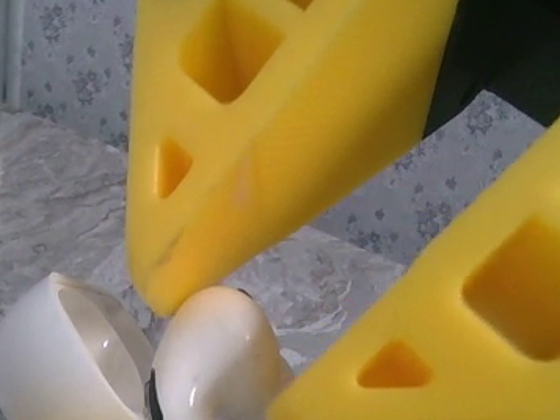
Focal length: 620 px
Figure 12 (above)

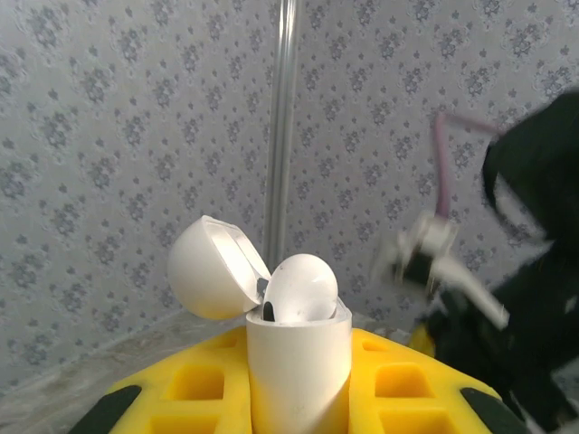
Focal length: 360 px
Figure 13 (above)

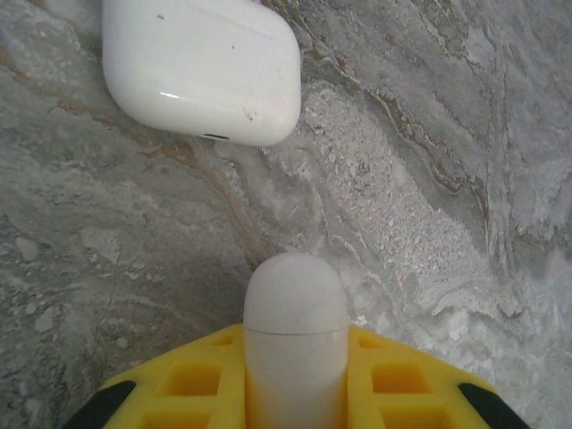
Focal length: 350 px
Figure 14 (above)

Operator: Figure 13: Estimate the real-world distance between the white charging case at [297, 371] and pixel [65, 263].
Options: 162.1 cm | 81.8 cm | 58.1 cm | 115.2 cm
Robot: 58.1 cm
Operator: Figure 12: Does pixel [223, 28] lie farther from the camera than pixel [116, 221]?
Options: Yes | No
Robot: No
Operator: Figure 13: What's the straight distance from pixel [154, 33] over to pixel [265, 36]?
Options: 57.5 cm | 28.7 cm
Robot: 28.7 cm
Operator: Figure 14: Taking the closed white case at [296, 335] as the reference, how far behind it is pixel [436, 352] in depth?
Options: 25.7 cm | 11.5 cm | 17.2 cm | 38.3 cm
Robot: 11.5 cm
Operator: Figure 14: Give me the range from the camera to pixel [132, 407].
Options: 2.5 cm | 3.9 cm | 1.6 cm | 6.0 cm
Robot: 6.0 cm
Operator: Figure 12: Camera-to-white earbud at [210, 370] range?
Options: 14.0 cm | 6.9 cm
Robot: 6.9 cm
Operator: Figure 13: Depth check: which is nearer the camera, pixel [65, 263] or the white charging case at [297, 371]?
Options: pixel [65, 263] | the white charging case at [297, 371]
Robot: the white charging case at [297, 371]
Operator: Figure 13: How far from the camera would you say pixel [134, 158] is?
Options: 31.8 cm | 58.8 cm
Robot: 58.8 cm
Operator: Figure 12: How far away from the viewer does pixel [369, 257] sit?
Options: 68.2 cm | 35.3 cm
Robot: 68.2 cm
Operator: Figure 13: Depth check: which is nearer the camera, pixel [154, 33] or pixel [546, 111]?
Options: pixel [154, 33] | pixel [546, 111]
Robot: pixel [546, 111]
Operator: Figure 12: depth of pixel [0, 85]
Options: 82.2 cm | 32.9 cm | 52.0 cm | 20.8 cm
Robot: 82.2 cm
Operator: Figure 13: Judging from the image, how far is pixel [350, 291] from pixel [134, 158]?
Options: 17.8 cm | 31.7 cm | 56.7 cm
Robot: 56.7 cm
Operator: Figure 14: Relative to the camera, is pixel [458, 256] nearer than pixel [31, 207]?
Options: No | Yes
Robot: No
